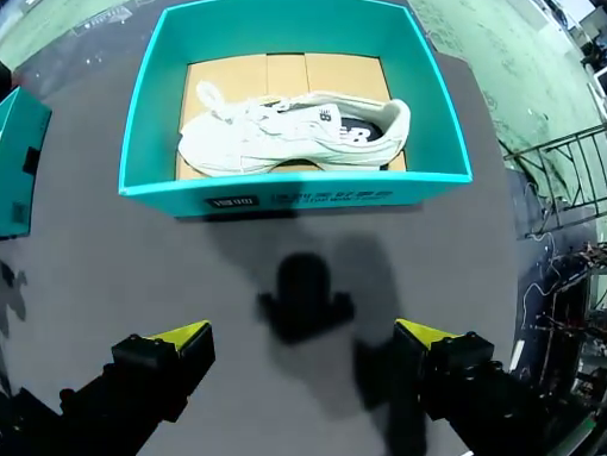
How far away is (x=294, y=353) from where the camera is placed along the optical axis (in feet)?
1.070

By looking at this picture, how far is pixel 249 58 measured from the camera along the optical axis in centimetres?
36.3

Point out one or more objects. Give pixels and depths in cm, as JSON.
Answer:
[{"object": "shoe", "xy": [287, 133], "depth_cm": 25.0}]

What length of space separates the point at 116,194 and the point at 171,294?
19.0cm

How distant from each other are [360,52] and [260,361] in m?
0.540

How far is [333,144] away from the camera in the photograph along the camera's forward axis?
0.255 metres

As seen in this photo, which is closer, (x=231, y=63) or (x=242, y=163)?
(x=242, y=163)

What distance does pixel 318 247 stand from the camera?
13.63 inches

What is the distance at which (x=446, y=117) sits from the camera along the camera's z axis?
0.246 meters

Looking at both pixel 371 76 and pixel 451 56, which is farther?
pixel 451 56

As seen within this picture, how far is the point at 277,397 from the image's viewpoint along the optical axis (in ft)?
1.033

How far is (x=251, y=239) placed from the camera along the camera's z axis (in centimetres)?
33.9

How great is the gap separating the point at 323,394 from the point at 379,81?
0.526 metres

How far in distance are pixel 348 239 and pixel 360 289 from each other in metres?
0.073

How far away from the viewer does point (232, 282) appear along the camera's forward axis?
0.330m

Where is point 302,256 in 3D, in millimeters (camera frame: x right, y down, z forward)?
(-1, 39, 343)

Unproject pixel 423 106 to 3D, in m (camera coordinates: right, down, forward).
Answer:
(0.164, -0.168, 0.291)

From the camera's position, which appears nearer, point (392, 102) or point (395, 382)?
point (392, 102)
